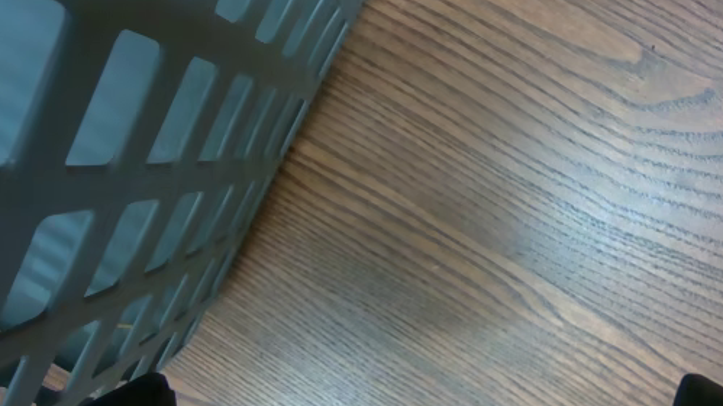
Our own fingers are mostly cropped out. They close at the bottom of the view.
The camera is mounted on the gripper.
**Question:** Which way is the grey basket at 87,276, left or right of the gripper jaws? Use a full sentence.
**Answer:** To center on the grey basket at 87,276, the arm must translate left.

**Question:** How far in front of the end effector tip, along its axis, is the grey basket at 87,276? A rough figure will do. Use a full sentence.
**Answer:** Depth-wise, along the approach, the grey basket at 87,276 lies in front of the fingers by 2 cm.

